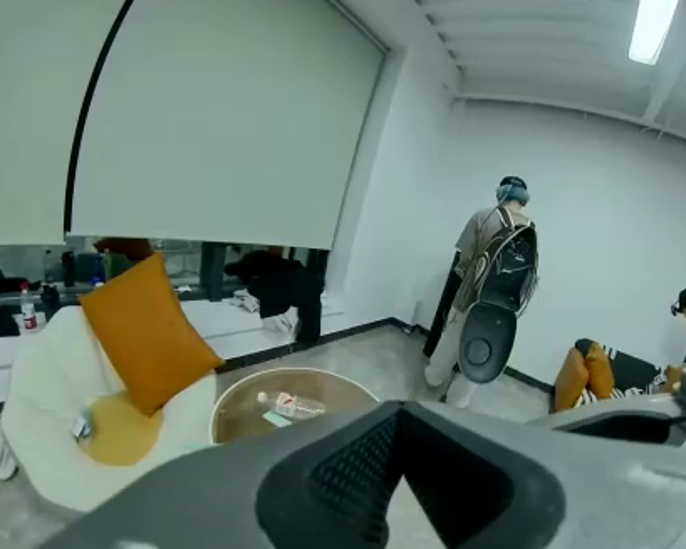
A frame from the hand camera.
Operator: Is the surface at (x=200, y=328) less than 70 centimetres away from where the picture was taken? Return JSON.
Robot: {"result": false}
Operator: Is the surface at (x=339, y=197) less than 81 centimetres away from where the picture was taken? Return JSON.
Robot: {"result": false}
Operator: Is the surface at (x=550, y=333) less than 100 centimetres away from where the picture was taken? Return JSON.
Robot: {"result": false}
